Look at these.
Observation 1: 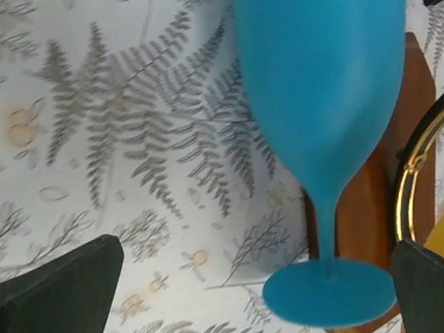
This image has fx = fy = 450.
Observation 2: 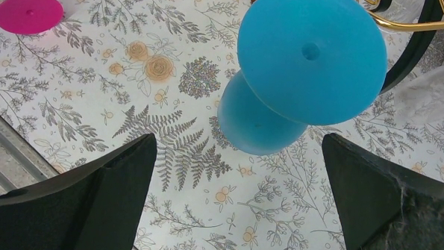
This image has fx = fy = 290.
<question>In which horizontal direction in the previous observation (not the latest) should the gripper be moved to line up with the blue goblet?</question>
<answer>right</answer>
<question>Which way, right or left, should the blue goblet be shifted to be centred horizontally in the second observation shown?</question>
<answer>left</answer>
